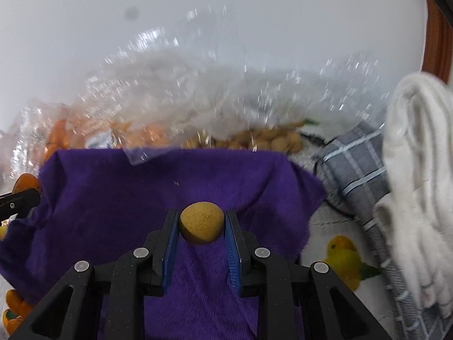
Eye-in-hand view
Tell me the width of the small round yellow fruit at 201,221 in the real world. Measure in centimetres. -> 2.5
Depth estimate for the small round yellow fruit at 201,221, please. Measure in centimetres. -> 10.6
